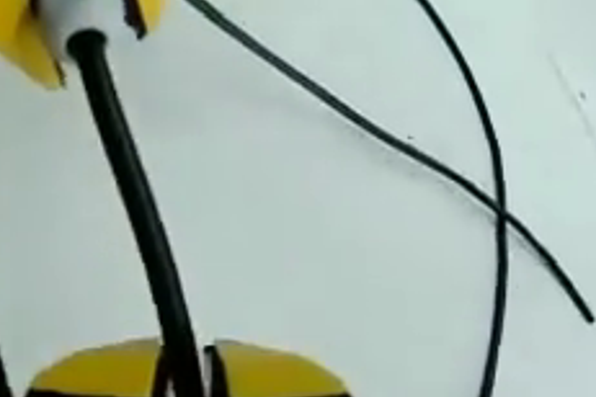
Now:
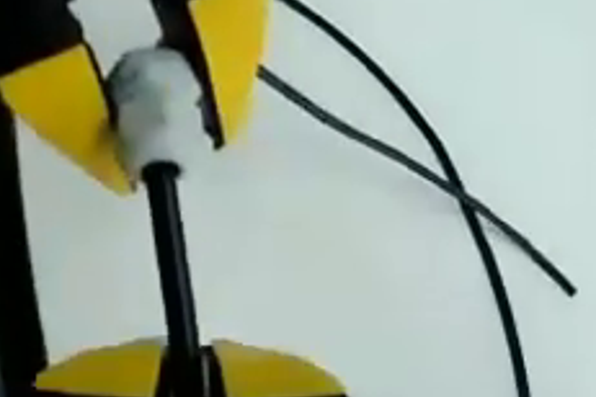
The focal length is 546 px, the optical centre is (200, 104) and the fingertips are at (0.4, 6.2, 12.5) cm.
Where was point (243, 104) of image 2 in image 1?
out of view
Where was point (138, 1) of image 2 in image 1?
out of view
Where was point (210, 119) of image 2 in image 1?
[130, 7]
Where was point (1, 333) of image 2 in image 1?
out of view
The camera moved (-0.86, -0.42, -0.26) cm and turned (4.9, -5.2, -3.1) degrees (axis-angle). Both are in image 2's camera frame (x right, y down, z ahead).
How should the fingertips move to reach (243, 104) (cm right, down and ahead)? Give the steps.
Same point in image 1: out of view, so can't triangulate
Estimated depth ≈ 13.1 cm
Right of the camera = (x - centre x) · depth / focal length = (243 - 200) · 13.1 / 546 = 1.0 cm
Down from the camera = (y - centre y) · depth / focal length = (104 - 104) · 13.1 / 546 = 0.0 cm
From the fingertips = (right, down, depth) - fingertips = (1.0, 0.0, 13.1) - (0.4, 6.2, 12.5) = (0.6, -6.2, 0.6) cm
Would the fingertips close on that exact spot? no
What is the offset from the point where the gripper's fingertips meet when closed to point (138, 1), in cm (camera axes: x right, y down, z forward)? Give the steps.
Same point in image 1: out of view, so can't triangulate
Estimated depth ≈ 34.2 cm
Right of the camera ≈ -4.0 cm
Down from the camera ≈ -6.6 cm
From the fingertips = (right, down, depth) - fingertips = (-4.0, -6.6, 34.2) - (0.4, 6.2, 12.5) = (-4.4, -12.8, 21.7) cm
Would the fingertips close on that exact spot? no
